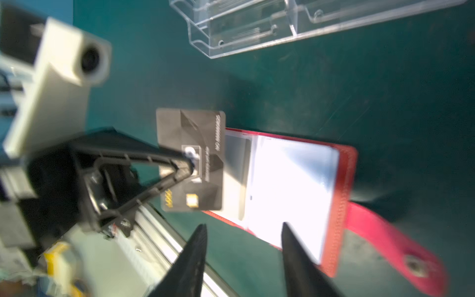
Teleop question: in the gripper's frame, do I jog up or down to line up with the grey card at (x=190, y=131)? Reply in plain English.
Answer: To aim directly at the grey card at (x=190, y=131), the end effector must shift, in its own frame, up.
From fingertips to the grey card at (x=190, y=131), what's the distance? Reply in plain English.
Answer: Measured at the fingertips, my distance to the grey card at (x=190, y=131) is 80 millimetres.
